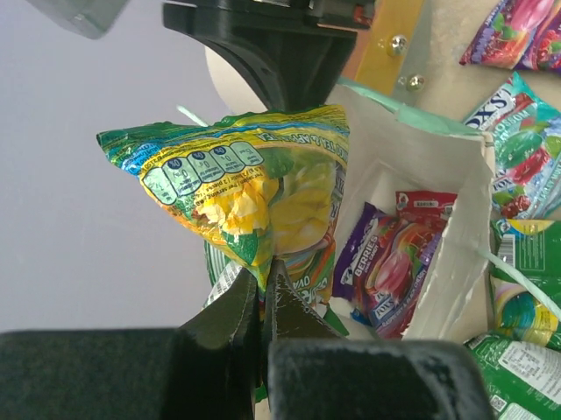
Query: Identify the one closer to the camera: point (24, 15) or the packet at (245, 188).
Result: The packet at (245, 188)
Query: Please tell me whether point (298, 65) or point (84, 102) is farther from the camera.
Result: Point (84, 102)
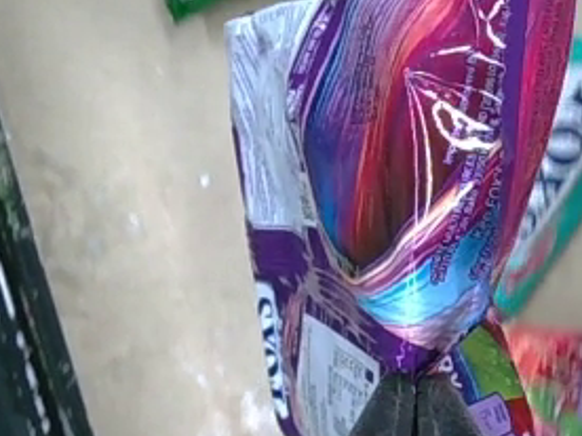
Query: Identify the one closer to the camera: point (85, 409) or the purple snack packet at (405, 173).
Result: The purple snack packet at (405, 173)
Query: Please tell me whether point (302, 338) or point (412, 403) is farther from the camera.
Result: Point (302, 338)
